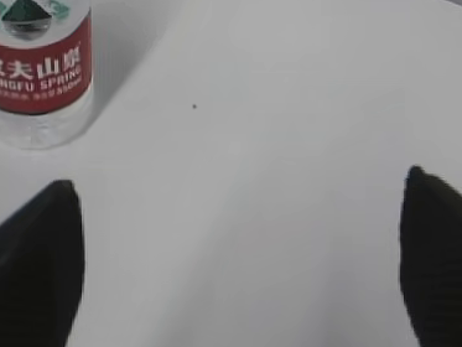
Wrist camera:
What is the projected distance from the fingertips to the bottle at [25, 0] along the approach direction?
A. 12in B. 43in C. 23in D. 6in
D.
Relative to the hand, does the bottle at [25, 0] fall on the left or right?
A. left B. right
A.
